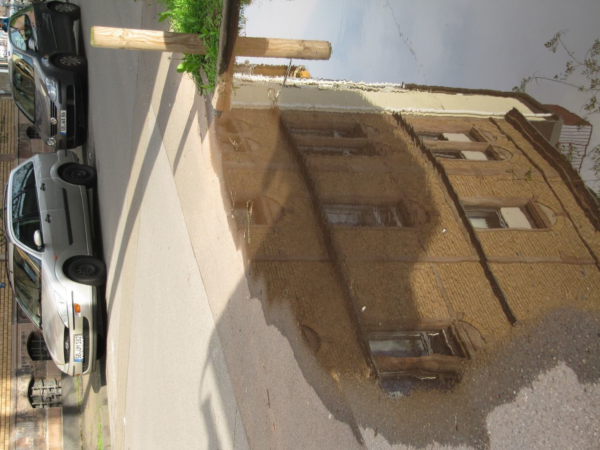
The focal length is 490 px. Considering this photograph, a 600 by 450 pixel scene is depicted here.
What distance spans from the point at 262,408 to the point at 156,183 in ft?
11.6

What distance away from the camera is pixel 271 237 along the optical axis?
424 cm

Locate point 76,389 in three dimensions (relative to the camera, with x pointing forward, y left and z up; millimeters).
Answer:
(11164, 5084, -3732)

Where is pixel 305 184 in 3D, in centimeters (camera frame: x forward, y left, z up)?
(369, -4, 30)

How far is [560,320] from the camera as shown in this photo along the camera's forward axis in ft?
6.82

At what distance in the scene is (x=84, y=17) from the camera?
9750 millimetres

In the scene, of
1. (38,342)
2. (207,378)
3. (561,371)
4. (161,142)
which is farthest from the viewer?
(38,342)

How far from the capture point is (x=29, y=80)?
29.7ft

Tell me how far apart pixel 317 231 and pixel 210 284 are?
6.87 feet

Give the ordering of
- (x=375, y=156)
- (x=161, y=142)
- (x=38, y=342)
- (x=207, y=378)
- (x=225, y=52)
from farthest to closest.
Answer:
(x=38, y=342) → (x=161, y=142) → (x=207, y=378) → (x=225, y=52) → (x=375, y=156)

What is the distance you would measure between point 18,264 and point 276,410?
20.5 feet

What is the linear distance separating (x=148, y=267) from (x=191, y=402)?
2071 mm

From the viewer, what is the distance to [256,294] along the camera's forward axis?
442 centimetres

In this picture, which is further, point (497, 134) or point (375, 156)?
point (375, 156)

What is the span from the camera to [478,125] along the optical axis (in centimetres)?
242

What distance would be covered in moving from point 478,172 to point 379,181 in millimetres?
835

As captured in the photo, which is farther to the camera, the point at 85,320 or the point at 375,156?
the point at 85,320

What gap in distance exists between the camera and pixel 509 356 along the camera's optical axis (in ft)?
7.48

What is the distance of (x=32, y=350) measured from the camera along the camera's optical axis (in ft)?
35.0

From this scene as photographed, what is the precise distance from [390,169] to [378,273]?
0.65 metres

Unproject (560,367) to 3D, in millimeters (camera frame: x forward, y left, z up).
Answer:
(2055, -1090, -597)

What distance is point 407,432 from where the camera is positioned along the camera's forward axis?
2.95m

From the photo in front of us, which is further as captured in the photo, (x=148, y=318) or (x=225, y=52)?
(x=148, y=318)
